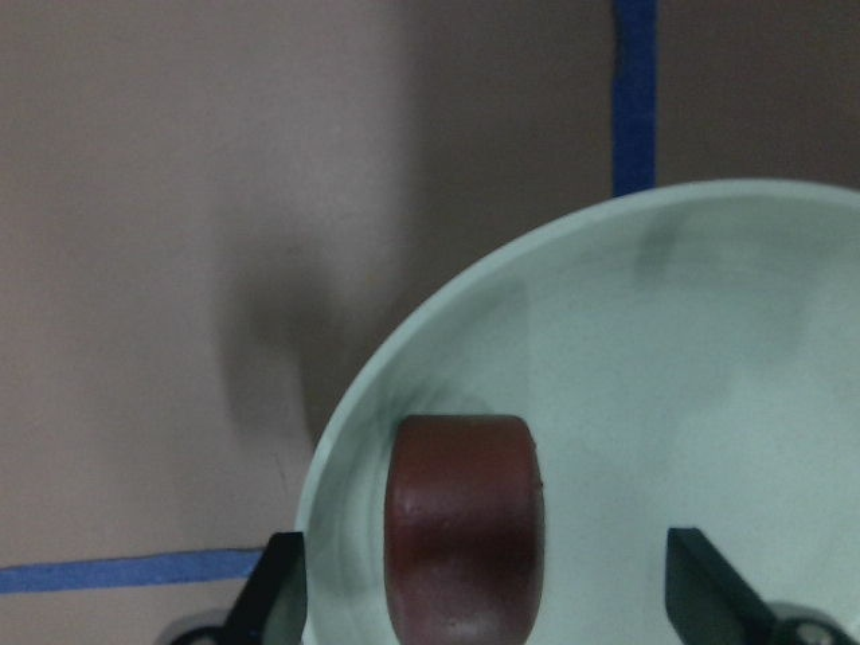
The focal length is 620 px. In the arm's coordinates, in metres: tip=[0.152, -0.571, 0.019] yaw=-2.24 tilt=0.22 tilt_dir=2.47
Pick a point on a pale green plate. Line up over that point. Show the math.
Pale green plate: at (667, 332)
Going straight down, the gripper lands at: (481, 547)
Offset right in the image ≈ 0.048 m
Offset up in the image ≈ 0.053 m
Image right, in the arm's axes = (cos(yaw), sin(yaw)) = (cos(-2.24), sin(-2.24)) = (-0.620, -0.784)
Image up, in the arm's axes = (-sin(yaw), cos(yaw)) = (0.784, -0.620)
Move = offset right × image right + offset up × image up = 0.048 × (-0.620, -0.784) + 0.053 × (0.784, -0.620) = (0.012, -0.070) m
Target = tip + move = (0.152, -0.571) + (0.012, -0.070) = (0.164, -0.641) m
Length of the move = √(0.012² + (-0.070)²) = 0.071 m
Already lined up (within 0.02 m)? 0.071 ≥ 0.02, so no
